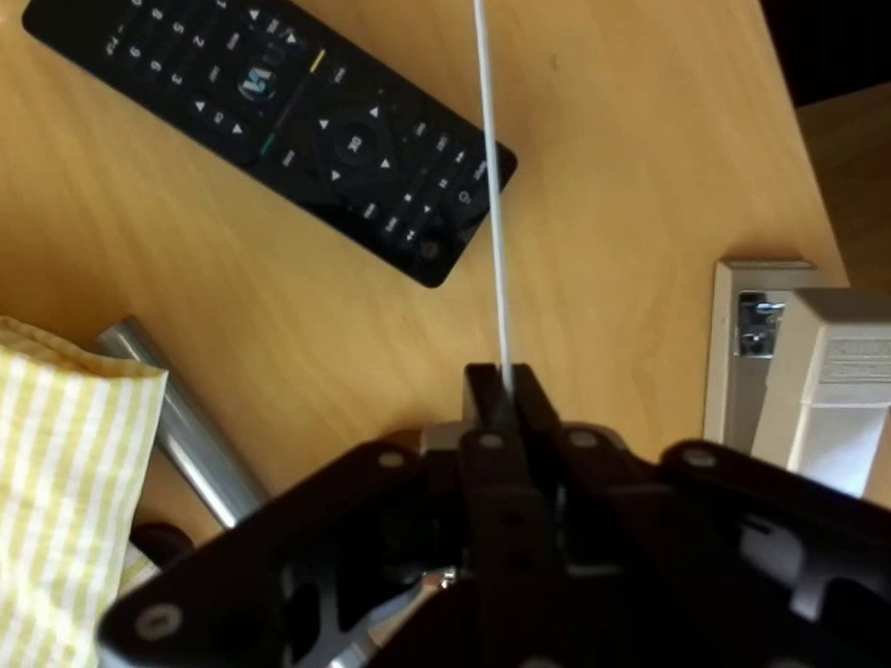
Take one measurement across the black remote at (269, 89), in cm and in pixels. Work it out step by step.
Physical span ≈ 5.6 cm
Edges: (225, 160), (315, 18)
Span in pixels = √((315 - 225)² + (160 - 18)²) = 168 px
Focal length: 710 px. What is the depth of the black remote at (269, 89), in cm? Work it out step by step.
Depth = focal length · physical span / span in pixels = 710 · 5.6 / 168 = 23.7 cm
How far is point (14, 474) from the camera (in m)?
0.24
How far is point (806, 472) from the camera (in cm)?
23.4
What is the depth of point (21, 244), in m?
0.26
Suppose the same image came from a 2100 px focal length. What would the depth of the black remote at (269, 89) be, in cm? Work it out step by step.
Depth = focal length · physical span / span in pixels = 2100 · 5.6 / 168 = 70.0 cm
